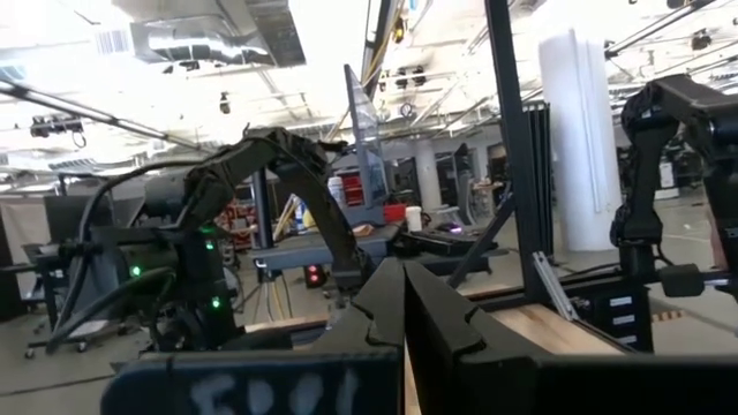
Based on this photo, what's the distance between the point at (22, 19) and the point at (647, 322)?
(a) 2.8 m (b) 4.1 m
(b) 4.1 m
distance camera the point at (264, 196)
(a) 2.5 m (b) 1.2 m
(b) 1.2 m
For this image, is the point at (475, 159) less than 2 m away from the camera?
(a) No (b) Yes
(a) No
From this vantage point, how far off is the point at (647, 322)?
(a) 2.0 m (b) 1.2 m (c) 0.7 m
(c) 0.7 m
